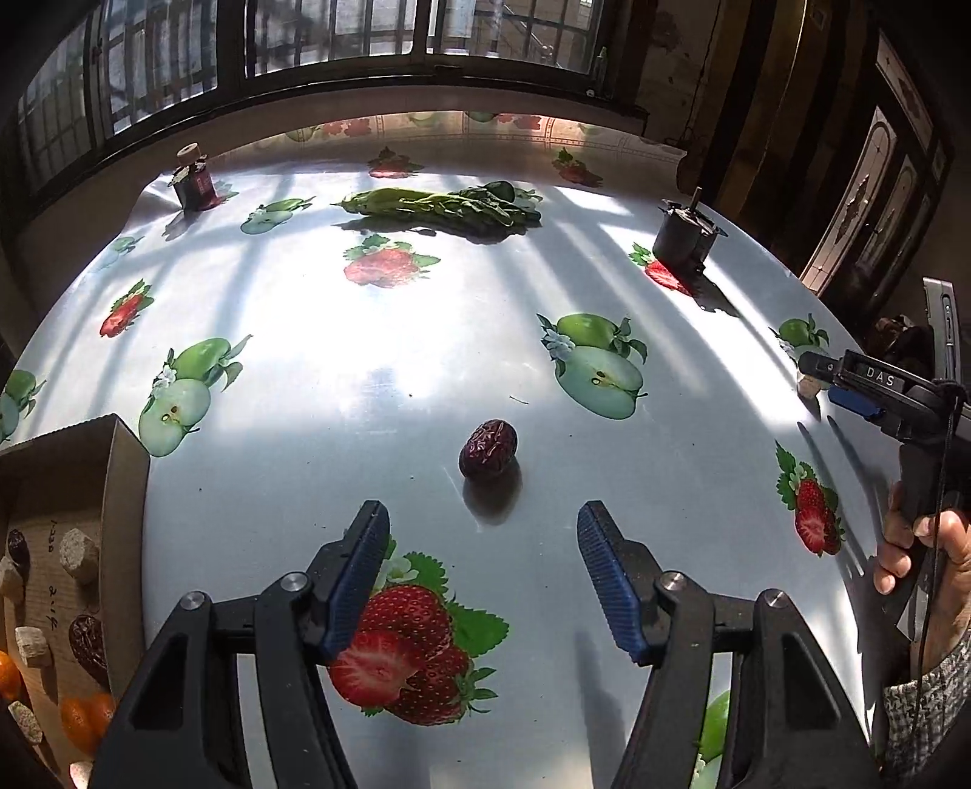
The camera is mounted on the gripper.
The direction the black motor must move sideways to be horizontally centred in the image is left.
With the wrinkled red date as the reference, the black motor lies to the right in the picture.
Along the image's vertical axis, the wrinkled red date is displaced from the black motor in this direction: down.
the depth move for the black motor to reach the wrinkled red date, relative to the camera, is closer
